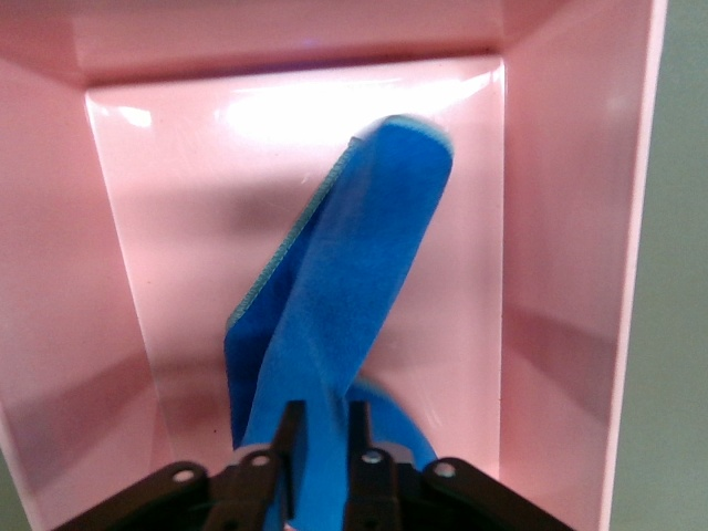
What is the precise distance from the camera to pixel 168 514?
0.10 m

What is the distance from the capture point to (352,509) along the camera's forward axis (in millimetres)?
90

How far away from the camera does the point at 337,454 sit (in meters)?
0.18

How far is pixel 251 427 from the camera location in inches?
7.43

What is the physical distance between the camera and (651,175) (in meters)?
0.25

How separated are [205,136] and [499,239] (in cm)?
17.5

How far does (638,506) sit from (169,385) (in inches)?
13.80

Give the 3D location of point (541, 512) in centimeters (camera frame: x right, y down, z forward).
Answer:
(4.1, 5.4, 9.3)

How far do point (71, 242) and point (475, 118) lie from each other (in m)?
0.21

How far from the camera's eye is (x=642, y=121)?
0.14 m

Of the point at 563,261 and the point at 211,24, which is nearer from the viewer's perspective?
the point at 211,24

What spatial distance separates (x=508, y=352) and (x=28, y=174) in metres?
0.26

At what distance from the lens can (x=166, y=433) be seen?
0.890 feet

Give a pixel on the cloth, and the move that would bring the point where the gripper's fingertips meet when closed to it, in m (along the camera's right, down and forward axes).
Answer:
(354, 299), offset (0.010, -0.046, 0.024)

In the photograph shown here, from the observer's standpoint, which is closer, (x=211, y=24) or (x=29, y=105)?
(x=211, y=24)

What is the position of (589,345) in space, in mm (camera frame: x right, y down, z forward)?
(101, 34, 184)

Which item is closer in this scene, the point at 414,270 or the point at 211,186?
the point at 211,186

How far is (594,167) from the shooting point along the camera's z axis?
16.7cm
